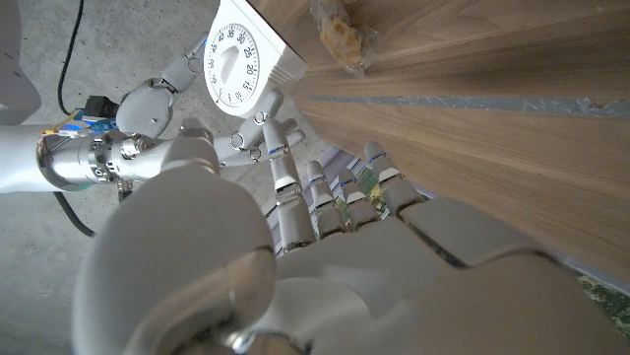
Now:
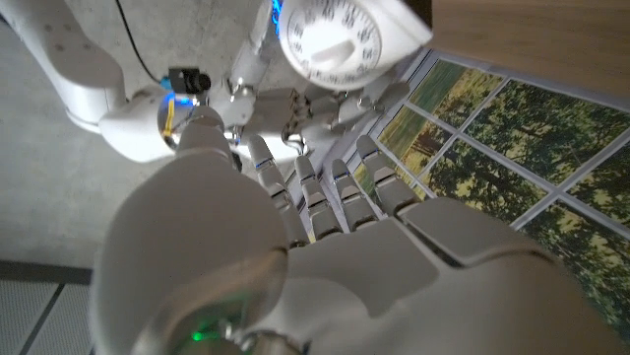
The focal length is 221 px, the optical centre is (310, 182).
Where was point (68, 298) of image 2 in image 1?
out of view
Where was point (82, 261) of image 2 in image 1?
out of view
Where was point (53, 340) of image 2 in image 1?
out of view
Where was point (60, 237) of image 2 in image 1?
out of view
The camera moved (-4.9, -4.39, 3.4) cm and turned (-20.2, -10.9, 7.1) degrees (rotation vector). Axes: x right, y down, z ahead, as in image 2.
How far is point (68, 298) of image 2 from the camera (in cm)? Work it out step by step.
Match in image 1: out of view, so can't triangulate
Depth ≈ 97.7 cm
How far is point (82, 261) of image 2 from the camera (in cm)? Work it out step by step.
Match in image 1: out of view, so can't triangulate
Depth ≈ 104.1 cm
